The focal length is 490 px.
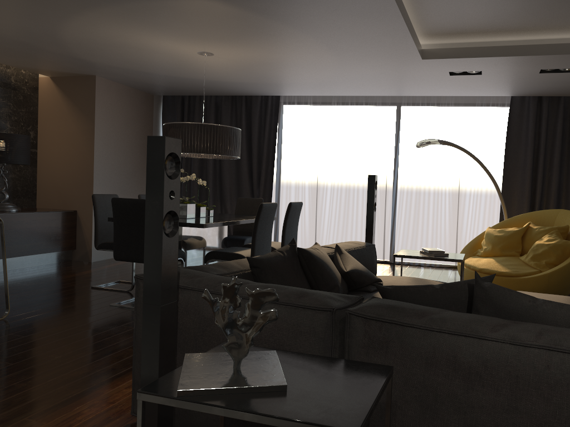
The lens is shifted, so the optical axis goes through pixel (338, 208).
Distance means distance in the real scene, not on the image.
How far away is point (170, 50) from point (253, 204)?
2.09 meters

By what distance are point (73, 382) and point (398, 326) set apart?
6.58 ft

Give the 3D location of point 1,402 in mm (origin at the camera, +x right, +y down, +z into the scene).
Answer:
(-1650, 952, 2397)

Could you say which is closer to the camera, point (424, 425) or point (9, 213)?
point (424, 425)

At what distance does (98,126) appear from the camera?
661 cm

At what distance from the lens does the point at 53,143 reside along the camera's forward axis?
6.74 m

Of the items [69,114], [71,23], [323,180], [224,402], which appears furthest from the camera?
[323,180]

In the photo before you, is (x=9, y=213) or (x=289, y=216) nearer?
(x=289, y=216)

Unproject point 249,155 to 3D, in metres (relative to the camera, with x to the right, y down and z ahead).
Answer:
(-1.43, -0.86, 7.87)

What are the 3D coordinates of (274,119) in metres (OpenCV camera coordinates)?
(-1.02, -1.41, 7.75)

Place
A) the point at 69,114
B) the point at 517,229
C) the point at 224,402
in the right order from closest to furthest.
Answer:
the point at 224,402 → the point at 517,229 → the point at 69,114

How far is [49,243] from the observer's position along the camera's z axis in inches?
246

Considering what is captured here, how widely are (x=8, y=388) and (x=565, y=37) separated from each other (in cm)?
520

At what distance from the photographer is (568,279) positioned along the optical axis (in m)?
4.60

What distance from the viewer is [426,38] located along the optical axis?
4.97 meters

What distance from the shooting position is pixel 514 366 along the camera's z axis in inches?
59.0

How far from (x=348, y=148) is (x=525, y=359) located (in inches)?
251

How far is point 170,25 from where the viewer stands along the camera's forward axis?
431 cm

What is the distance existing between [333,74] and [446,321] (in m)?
4.71

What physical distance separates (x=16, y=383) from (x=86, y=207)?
4422 mm

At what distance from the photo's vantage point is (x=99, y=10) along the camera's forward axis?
401 cm

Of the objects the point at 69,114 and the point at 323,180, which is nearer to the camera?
the point at 69,114

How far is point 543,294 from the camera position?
3.57 m
